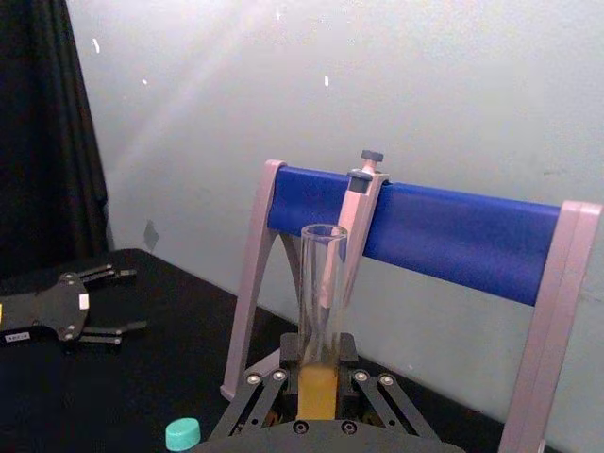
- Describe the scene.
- A gripper holds a clear tube with amber-coloured contents at the bottom, above a black surface. Behind it, a pipette hangs on a stand with a blue crossbar and pinkish legs, and a small teal cap lies nearby. Another dark gripper is at the left, in front of a pale wall and a black curtain.
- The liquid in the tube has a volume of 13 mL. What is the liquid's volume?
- The liquid's volume is 13 mL.
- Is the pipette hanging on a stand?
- Yes, it is.
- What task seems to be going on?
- A robot seems to be handling a tube of liquid for a lab task.
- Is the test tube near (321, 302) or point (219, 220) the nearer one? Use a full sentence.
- Looking at the test tube near (321, 302) and point (219, 220), what sits nearer the lens is the test tube near (321, 302).
